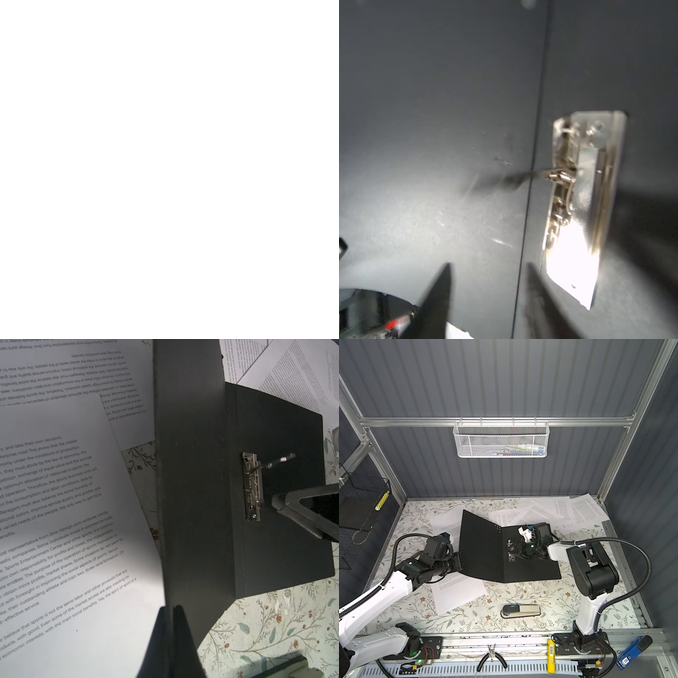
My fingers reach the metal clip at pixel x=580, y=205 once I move 5.2 centimetres to the right, 2.0 centimetres up and 2.3 centimetres forward.
